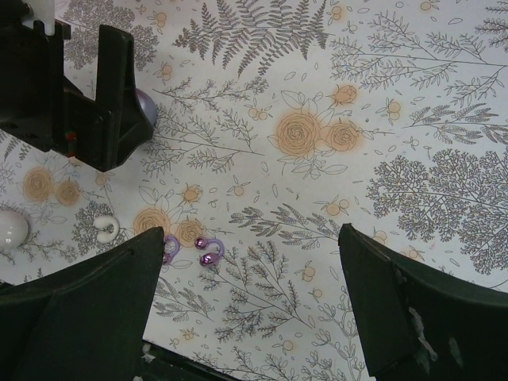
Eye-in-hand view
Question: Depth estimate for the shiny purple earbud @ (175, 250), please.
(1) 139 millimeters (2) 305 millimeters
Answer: 2

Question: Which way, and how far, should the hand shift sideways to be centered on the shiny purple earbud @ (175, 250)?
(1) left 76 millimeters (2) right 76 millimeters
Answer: 1

